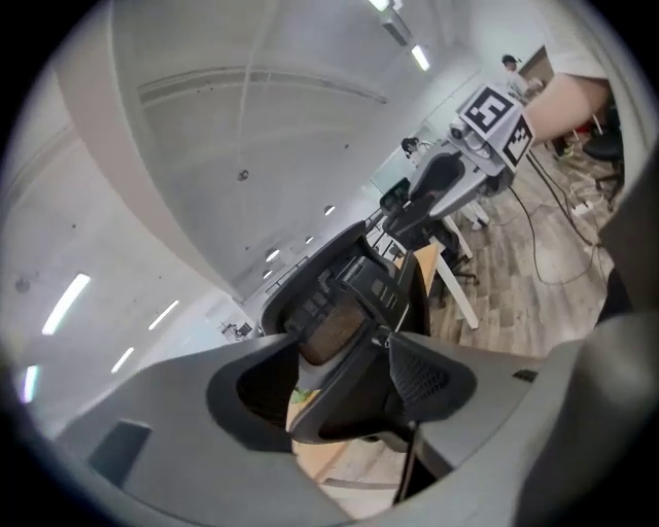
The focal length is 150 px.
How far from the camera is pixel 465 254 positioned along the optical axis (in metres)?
1.458

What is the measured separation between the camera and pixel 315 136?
120.35 inches

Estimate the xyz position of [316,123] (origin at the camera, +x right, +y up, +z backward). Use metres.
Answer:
(-0.442, 3.004, -2.712)

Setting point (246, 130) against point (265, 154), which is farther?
point (265, 154)

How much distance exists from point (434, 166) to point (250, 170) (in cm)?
344.6

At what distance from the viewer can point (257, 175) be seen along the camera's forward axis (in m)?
2.842

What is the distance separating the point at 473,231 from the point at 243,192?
13.879 feet

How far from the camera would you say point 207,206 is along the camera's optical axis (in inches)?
93.72

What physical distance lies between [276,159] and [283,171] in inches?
18.01

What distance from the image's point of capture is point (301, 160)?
341.4 centimetres

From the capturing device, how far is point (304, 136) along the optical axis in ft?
9.312

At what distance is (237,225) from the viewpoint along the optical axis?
11.427 ft

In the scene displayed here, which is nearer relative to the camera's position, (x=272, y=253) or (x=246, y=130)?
(x=246, y=130)

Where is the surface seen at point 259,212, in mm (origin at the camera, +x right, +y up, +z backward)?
(-2054, 1275, -3794)

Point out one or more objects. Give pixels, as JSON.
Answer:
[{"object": "chair", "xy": [354, 304]}]

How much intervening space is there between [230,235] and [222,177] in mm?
1689

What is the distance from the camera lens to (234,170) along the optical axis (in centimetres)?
229.0
